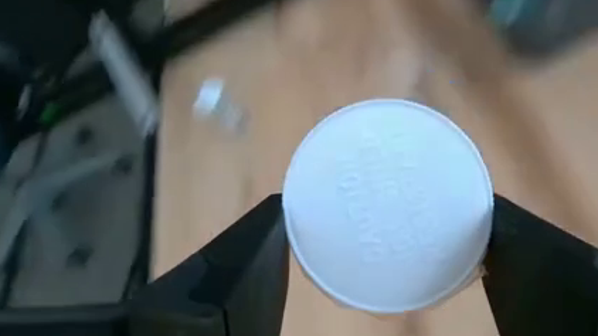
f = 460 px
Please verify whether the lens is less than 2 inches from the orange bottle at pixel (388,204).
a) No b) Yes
a
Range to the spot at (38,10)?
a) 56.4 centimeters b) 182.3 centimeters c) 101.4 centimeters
a
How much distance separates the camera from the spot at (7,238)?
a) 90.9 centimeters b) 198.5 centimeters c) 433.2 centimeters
b
